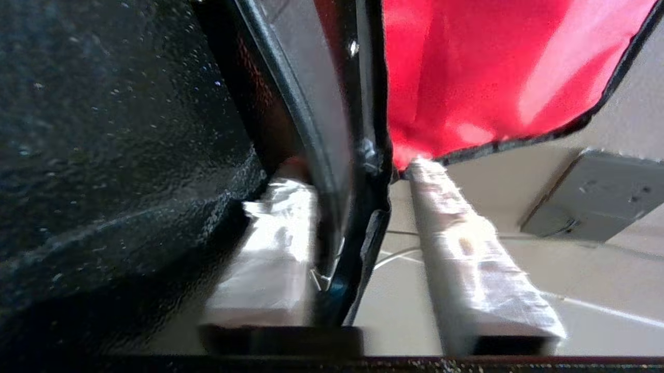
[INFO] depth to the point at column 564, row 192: 0.412 m
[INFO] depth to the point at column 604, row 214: 0.403 m
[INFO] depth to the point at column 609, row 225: 0.411 m
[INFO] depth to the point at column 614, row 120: 0.304 m
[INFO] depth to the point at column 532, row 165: 0.405 m
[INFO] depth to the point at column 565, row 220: 0.449 m
